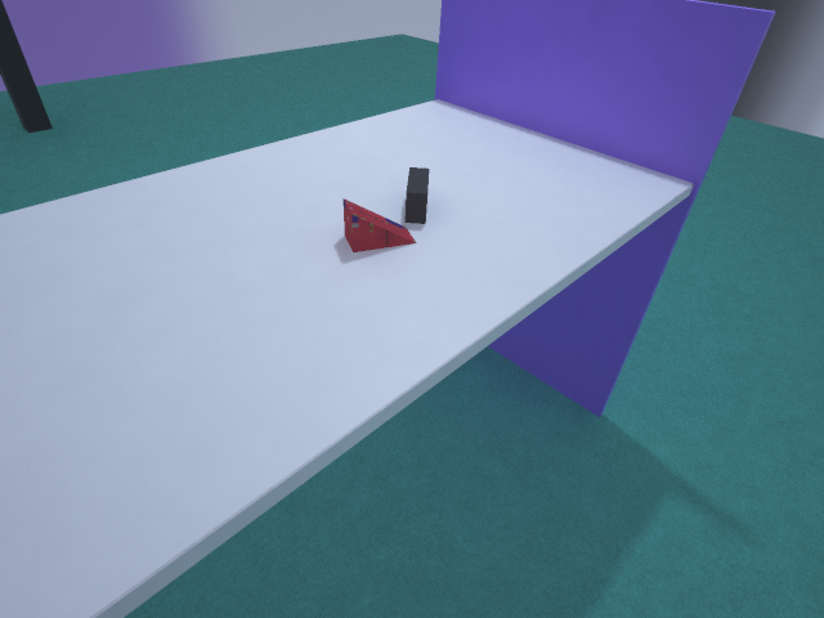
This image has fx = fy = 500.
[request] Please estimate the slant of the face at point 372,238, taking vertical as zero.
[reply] around 0°
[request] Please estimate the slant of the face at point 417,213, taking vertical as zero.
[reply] around 0°
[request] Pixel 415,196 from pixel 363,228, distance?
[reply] around 5.2 inches
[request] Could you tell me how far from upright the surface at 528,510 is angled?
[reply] around 90°
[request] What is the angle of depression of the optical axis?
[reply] around 38°
